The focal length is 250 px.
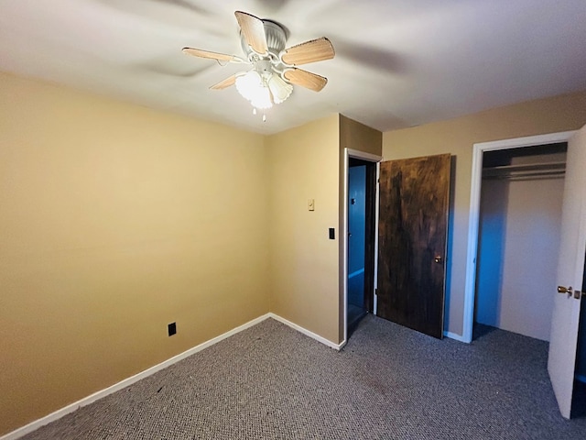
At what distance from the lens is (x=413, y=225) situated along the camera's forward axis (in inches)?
107

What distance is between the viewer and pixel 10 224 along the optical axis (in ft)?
5.12

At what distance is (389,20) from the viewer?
43.3 inches

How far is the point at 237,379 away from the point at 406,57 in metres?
2.61

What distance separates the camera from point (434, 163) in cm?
252

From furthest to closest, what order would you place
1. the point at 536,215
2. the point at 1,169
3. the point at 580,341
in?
the point at 536,215, the point at 580,341, the point at 1,169

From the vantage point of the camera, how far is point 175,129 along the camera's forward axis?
2.25m

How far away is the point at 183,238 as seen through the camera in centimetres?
235

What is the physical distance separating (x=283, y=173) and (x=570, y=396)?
285 cm

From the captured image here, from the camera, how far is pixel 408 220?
274 cm

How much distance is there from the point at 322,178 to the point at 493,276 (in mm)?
2271

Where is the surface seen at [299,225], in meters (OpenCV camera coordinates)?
(0.08, 0.07, 2.74)

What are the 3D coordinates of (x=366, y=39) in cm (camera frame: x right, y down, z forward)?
(37, -90, 123)

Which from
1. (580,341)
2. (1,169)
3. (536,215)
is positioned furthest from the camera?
(536,215)

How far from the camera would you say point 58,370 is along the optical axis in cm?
175

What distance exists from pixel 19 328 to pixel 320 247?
231 centimetres

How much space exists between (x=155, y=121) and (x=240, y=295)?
195 cm

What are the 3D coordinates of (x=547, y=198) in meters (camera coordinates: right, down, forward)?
(2.53, -0.21, 2.46)

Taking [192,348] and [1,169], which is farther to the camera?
[192,348]

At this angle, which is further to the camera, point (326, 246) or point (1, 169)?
point (326, 246)

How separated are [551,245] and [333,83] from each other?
105 inches

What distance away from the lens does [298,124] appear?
2596 mm

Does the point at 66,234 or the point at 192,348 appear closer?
the point at 66,234
